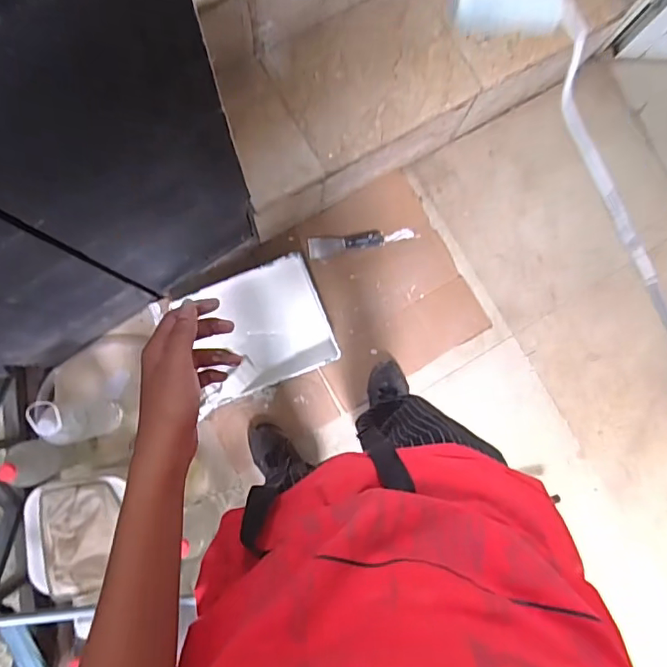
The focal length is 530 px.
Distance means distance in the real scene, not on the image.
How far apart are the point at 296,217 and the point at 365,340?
35.2 cm

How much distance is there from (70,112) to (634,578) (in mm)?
1676

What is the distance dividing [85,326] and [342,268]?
62.1 centimetres

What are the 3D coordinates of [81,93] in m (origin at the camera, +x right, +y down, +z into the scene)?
(-0.251, -0.238, 0.523)

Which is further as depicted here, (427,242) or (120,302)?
(427,242)

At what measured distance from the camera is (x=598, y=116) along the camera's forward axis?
1.39 meters

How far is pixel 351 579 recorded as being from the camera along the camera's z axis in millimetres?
321

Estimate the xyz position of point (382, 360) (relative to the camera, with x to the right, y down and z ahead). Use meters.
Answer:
(0.123, 0.067, 1.336)

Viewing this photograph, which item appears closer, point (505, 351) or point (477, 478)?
point (477, 478)

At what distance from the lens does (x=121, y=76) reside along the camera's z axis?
537 mm

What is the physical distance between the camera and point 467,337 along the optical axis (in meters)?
1.36

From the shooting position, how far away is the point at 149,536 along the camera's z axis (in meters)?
0.36

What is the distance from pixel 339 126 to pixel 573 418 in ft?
3.05

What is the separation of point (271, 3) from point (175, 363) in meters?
0.88

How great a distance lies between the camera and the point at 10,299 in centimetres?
82.8

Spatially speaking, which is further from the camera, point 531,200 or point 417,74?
point 531,200

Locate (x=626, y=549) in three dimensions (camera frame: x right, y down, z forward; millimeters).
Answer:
(801, 589, 1439)

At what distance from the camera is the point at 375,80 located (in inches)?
44.37

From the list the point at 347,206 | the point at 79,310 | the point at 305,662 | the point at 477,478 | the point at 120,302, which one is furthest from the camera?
the point at 347,206

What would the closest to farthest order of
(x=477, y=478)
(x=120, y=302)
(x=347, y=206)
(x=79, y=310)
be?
(x=477, y=478)
(x=79, y=310)
(x=120, y=302)
(x=347, y=206)

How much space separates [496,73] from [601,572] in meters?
1.33

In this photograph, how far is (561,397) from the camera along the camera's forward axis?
4.482 feet

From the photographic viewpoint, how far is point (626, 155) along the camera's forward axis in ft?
4.57
